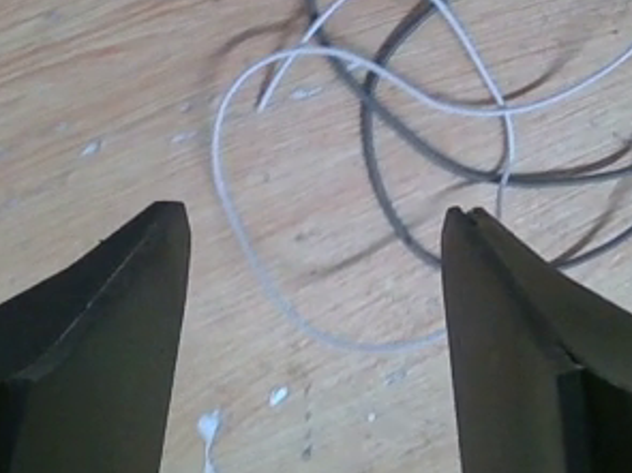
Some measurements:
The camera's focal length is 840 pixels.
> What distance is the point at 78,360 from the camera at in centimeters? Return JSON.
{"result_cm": 8.5}
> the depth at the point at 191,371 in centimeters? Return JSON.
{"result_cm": 27.4}
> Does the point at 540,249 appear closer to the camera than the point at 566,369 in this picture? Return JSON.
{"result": false}
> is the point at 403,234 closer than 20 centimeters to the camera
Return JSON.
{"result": false}
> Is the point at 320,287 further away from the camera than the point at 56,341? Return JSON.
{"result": true}
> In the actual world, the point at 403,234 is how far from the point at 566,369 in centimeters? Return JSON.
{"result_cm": 19.0}
